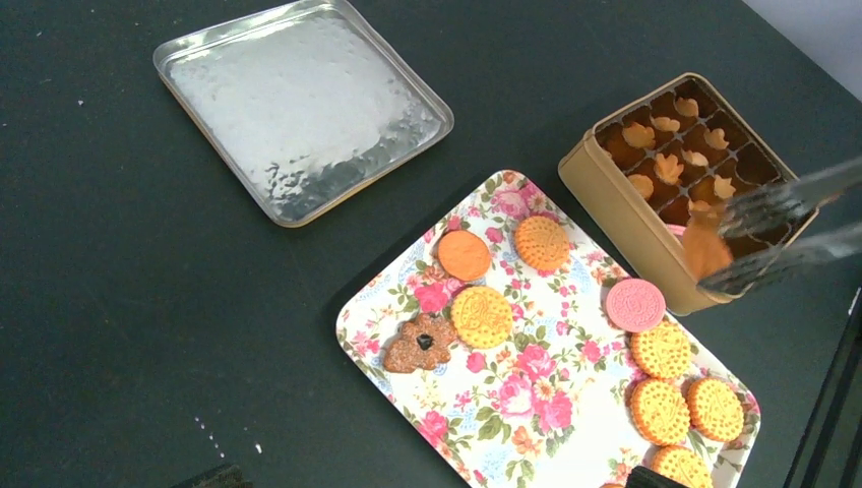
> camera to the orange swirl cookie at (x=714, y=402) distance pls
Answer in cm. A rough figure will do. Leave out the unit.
35
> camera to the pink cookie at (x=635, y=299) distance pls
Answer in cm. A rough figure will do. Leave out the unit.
36
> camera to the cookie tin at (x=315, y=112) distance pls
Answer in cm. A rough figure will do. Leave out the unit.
37
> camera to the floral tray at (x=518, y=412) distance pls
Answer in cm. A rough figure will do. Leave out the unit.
31
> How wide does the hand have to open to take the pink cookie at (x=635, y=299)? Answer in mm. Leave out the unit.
51
